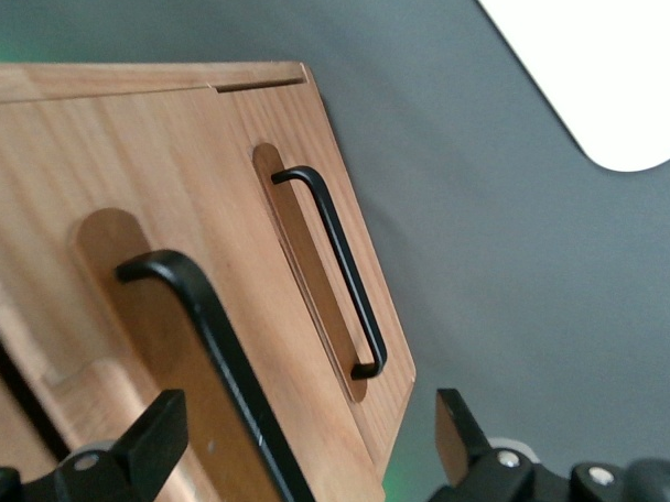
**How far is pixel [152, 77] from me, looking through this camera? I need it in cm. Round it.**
About 21 centimeters

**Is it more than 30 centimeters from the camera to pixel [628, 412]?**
Yes

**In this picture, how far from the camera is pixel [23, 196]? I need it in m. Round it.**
About 0.14 meters

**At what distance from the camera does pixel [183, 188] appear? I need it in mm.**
About 207 millimeters

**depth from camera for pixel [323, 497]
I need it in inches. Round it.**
About 10 inches

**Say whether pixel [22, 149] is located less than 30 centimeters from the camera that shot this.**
Yes

